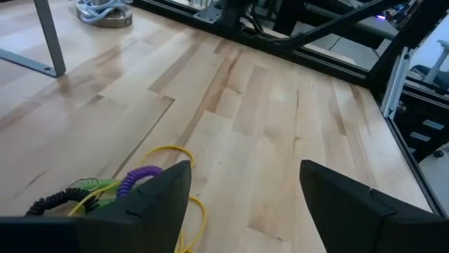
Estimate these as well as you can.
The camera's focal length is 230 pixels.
The axial distance from the jaws to the purple coil at column 145, row 171 is 83 mm.
Relative to the jaws and in their own frame, the black coil at column 74, row 194 is 128 mm to the left, 52 mm down and 50 mm forward.
The gripper is lined up with the purple coil at column 145, row 171 once it moves 84 mm to the left and 51 mm down.
